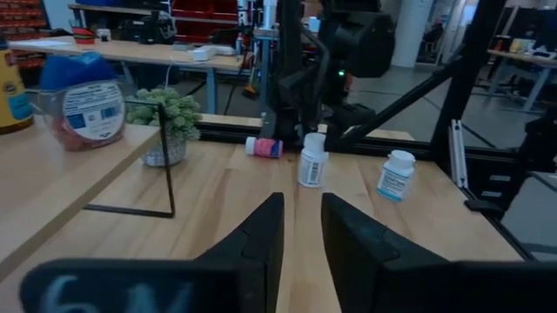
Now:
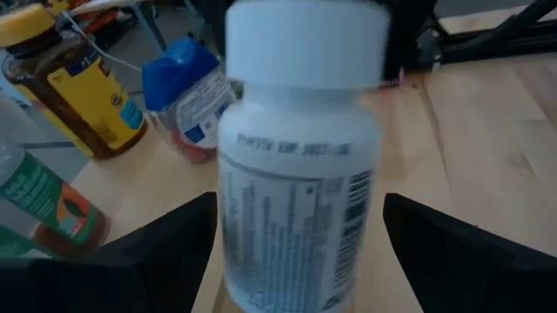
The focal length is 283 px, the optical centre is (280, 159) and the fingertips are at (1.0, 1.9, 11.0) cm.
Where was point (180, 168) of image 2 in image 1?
[52, 153]
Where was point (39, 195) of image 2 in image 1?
out of view
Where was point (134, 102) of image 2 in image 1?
[27, 97]
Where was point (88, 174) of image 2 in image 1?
out of view
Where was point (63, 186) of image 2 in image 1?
out of view
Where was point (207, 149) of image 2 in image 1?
[86, 139]
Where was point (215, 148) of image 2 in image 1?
[96, 141]
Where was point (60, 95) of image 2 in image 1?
out of view
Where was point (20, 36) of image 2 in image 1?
out of view
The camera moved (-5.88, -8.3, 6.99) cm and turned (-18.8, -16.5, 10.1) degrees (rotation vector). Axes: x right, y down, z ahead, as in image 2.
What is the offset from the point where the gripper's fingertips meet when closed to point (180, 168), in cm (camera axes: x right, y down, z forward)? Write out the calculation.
Match in image 1: (52, 153)
Lens distortion: small
Without the rotation = (52, 153) rotated by (18.8, 16.5, -10.1) degrees = (153, 95)
Parallax in y = 95 - 168 = -73 px
Pixels from centre = 95 - 159 = -64 px
Depth = (focal length * move down - pixels from centre * move ahead) / parallax = (283 * (-8.3) - (-64) * 6.99) / (-73) = (-2348.9 - (-447.36)) / (-73) = -1901.54 / (-73) = 26.0 cm
Right of the camera = (x - centre x) * depth / focal length = (180 - 280) * 26.0 / 283 = -9.2 cm
Down from the camera = (y - centre y) * depth / focal length = (168 - 159) * 26.0 / 283 = 0.8 cm
Offset = (right, down, depth) - fingertips = (-9.2, 0.8, 26.0) - (1.0, 1.9, 11.0) = (-10.2, -1.1, 15.0) cm
If I closed now, would that point be between the fingertips? no
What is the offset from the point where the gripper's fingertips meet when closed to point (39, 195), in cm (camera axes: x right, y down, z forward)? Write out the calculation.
Match in image 1: out of view, so can't triangulate
Estimated depth: about 17.2 cm
Right of the camera: about -14.9 cm
Down from the camera: about 2.2 cm
Offset = (right, down, depth) - fingertips = (-14.9, 2.2, 17.2) - (1.0, 1.9, 11.0) = (-15.9, 0.3, 6.2) cm
If I closed now, would that point be between the fingertips? no
